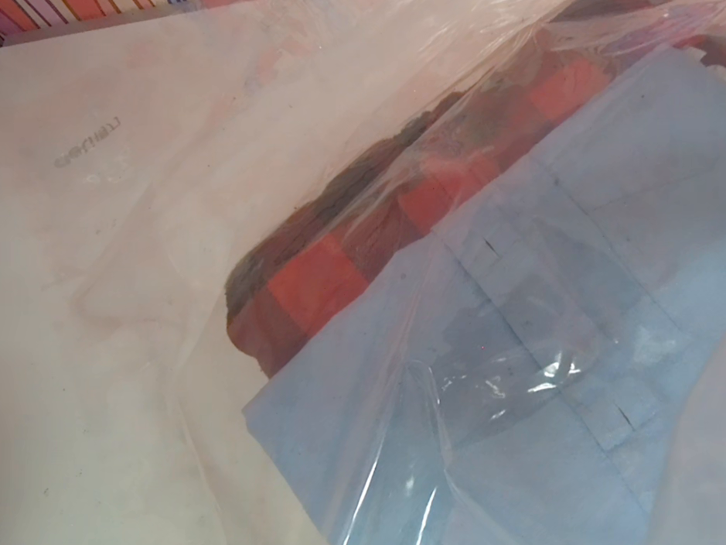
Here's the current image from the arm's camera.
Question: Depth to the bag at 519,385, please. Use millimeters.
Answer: 208 mm from the camera.

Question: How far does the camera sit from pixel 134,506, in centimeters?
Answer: I'd estimate 33.0 cm.

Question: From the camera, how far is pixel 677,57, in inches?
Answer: The camera is 9.8 in from pixel 677,57.

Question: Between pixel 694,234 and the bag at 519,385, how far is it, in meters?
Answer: My estimate is 0.099 m.

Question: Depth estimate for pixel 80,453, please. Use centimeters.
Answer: Its depth is about 35.8 cm.

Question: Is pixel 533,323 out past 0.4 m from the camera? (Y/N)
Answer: N.

